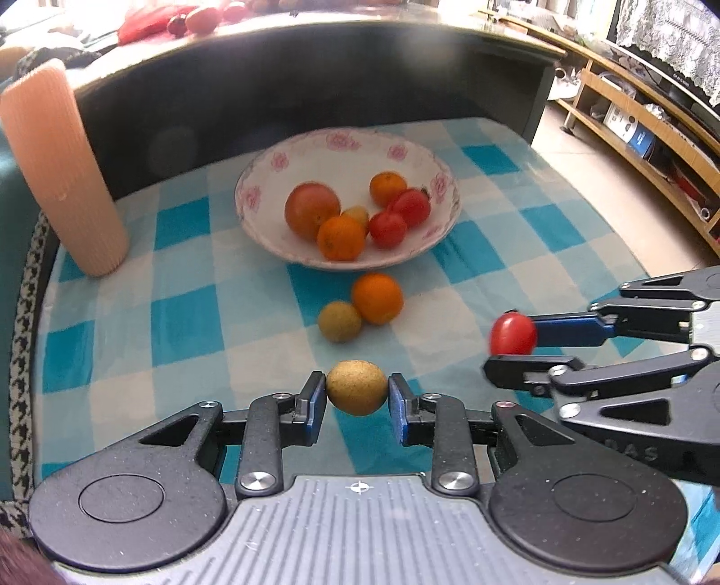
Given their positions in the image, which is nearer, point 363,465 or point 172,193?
point 363,465

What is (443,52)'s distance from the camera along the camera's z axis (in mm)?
289

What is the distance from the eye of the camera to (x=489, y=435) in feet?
0.301

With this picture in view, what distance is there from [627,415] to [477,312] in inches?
6.02

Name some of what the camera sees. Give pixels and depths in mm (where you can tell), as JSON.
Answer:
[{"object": "cloth", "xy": [189, 315], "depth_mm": 223}, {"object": "tan-brown fruit", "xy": [357, 388], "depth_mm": 139}, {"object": "white bowl", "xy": [288, 180]}]

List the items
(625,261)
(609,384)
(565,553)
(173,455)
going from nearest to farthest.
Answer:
1. (565,553)
2. (173,455)
3. (609,384)
4. (625,261)

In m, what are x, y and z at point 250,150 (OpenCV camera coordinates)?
(-0.119, -0.167, 0.325)

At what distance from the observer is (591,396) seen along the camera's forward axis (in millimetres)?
108

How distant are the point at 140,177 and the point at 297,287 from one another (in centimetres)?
23.3

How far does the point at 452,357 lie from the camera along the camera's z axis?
215 millimetres

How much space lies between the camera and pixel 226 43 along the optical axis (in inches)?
8.26

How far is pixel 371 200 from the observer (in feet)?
0.933

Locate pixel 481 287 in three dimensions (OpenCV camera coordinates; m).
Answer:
(0.094, -0.013, 0.247)

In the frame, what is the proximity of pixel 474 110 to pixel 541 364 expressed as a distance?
37.8cm

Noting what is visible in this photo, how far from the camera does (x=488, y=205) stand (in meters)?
0.301

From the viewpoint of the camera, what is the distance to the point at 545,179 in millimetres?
333

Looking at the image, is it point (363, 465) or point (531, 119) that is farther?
point (531, 119)

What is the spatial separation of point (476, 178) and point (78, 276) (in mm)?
410
